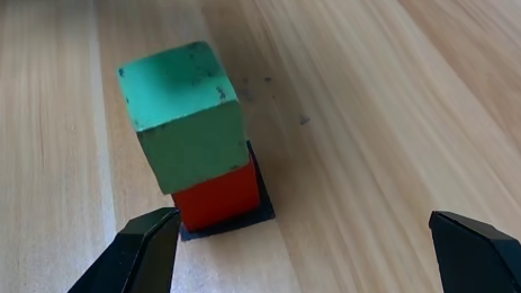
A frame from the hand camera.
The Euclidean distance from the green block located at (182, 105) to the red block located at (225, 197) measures fifty-eight millimetres.
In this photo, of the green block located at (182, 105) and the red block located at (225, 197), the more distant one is the red block.
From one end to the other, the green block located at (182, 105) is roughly fifty-three millimetres.
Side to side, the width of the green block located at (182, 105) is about thirty-seven millimetres.
